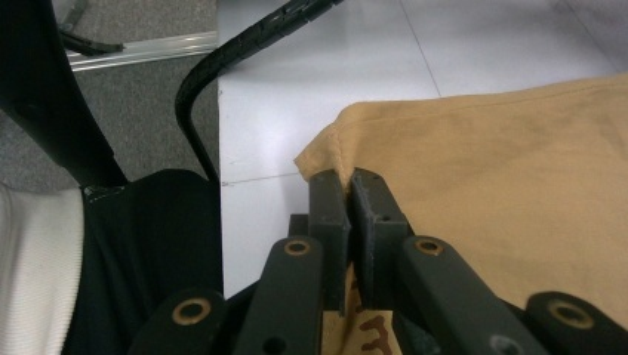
Please tell me whether the trousers at x=519, y=161 or the surface at x=57, y=271 is farther from the camera.
the surface at x=57, y=271
Distance of the surface at x=578, y=104 relative to the surface at x=57, y=271 in centimetres?
29.2 cm
which is nearer, the surface at x=436, y=92 or the surface at x=609, y=188
the surface at x=609, y=188
